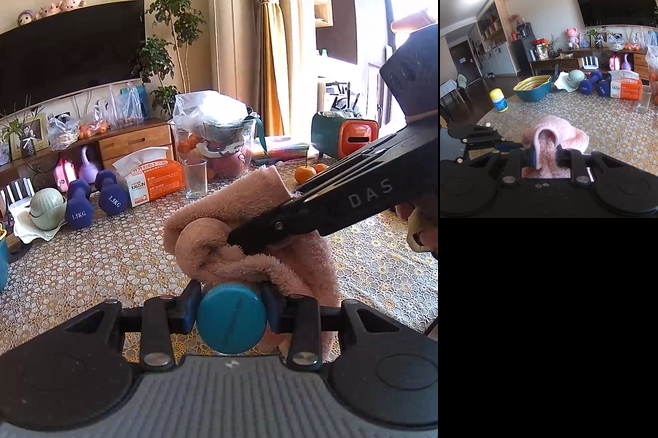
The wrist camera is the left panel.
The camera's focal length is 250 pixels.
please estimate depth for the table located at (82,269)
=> 0.352 m
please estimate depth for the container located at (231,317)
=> 0.112 m
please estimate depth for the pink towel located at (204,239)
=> 0.148 m
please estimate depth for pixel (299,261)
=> 0.138 m
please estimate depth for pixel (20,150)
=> 1.337 m
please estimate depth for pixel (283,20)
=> 1.322 m
